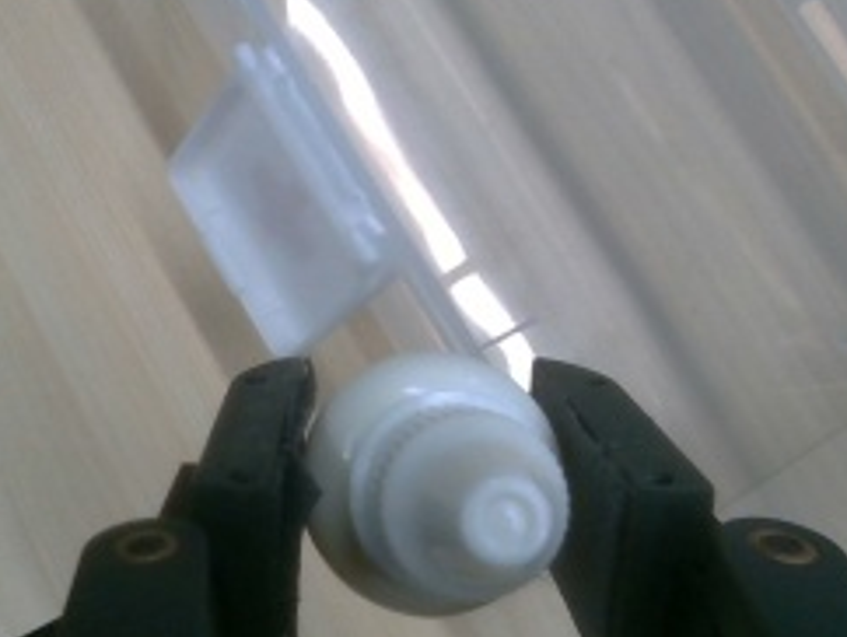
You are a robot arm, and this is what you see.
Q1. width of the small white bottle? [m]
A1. 0.027

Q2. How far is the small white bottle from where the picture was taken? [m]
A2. 0.074

